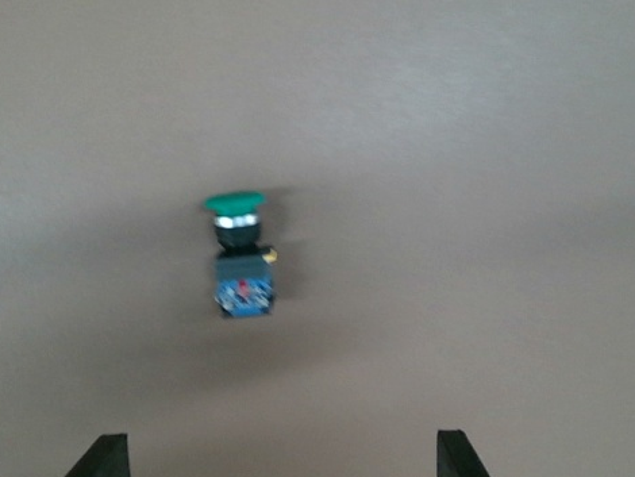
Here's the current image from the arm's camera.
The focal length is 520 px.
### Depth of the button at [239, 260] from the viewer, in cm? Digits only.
34.5

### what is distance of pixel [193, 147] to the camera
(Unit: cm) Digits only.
34.8

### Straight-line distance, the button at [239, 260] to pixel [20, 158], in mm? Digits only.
163

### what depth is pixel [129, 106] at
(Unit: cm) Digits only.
34.4

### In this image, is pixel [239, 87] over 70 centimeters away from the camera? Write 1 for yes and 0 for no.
0

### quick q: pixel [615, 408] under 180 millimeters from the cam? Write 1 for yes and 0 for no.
0

